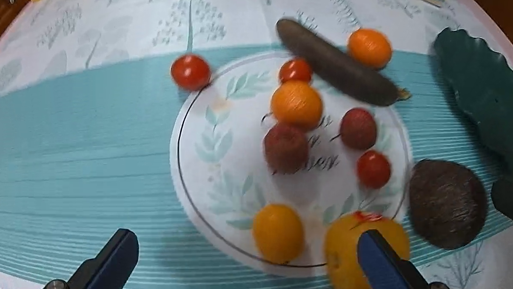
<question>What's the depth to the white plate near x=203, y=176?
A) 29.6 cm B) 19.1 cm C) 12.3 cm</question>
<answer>B</answer>
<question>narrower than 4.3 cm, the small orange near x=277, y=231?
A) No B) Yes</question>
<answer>B</answer>
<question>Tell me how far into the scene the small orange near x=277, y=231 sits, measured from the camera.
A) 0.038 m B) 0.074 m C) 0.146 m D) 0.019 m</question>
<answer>C</answer>
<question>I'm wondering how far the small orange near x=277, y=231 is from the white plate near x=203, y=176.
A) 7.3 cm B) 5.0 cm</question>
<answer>A</answer>
